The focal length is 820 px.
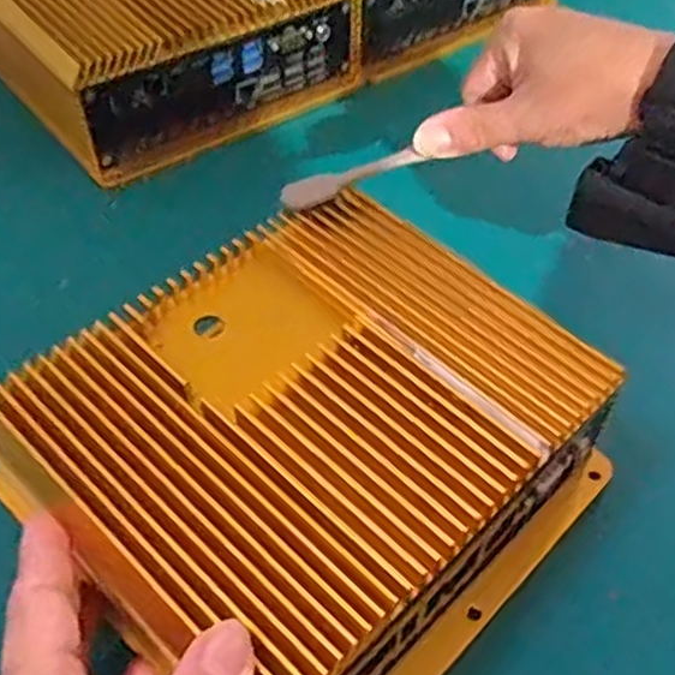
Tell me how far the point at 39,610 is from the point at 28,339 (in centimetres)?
39.9

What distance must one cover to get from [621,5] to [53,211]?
492 millimetres

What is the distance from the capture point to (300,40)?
1.648 ft

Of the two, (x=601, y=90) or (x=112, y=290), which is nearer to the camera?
(x=601, y=90)

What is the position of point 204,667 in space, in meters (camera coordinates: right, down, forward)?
(-0.035, 0.087, 0.224)

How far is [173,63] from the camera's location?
1.506 feet

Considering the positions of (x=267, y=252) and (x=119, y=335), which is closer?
(x=119, y=335)

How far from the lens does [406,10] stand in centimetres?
53.8

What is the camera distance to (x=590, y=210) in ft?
1.134

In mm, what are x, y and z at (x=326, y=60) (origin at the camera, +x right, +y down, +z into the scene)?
(-7, -175, 518)

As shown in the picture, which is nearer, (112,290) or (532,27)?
(532,27)

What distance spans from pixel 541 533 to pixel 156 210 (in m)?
0.407

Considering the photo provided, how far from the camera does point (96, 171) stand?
1.560 ft

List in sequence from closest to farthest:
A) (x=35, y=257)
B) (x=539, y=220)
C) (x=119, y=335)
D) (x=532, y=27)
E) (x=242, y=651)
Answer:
(x=242, y=651), (x=119, y=335), (x=532, y=27), (x=539, y=220), (x=35, y=257)

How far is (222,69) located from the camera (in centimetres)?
48.9

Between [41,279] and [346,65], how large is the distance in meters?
0.268

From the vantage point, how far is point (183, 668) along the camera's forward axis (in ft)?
0.727

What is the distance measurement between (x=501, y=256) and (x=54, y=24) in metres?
0.274

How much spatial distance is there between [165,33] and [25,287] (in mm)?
236

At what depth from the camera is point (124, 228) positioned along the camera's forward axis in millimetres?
629

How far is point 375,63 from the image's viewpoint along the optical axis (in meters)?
0.540

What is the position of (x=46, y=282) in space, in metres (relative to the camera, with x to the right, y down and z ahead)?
(-0.208, -0.040, 0.614)

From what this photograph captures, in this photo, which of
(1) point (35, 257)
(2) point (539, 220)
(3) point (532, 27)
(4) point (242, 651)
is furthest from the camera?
(1) point (35, 257)
